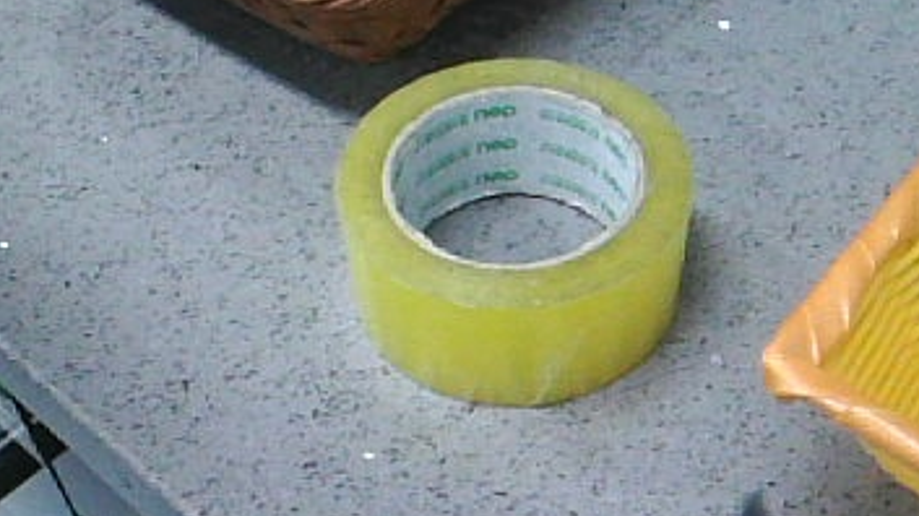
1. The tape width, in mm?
100
